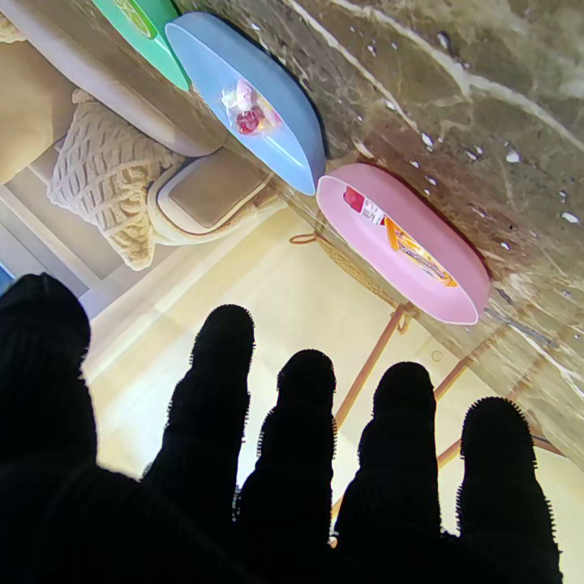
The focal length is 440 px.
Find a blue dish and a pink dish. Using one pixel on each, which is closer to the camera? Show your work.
Blue dish: pixel (222, 59), depth ≈ 25.0 cm
Pink dish: pixel (453, 305), depth ≈ 30.8 cm
Compare the depths: 25.0 < 30.8
Answer: blue dish
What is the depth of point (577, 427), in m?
0.37
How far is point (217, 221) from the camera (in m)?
0.61
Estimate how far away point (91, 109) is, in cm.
63.6
